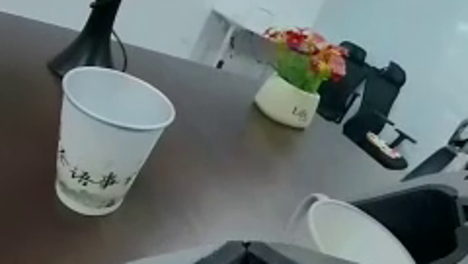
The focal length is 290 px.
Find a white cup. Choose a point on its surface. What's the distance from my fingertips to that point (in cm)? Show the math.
Where the fingertips would meet: pixel (259, 236), depth ≈ 11.0 cm
White cup: pixel (100, 145), depth ≈ 16.1 cm
Ahead = object depth - fingertip depth = 16.1 - 11.0 = 5.1 cm
Right of the fingertips ≈ -8.9 cm
Down from the fingertips ≈ -2.8 cm
Straight-line distance = √(ahead² + right² + down²) = √(5.1² + (-8.9)² + (-2.8)²) = 10.6 cm
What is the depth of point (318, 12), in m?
3.37
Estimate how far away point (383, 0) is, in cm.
277.1
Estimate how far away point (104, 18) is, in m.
0.34
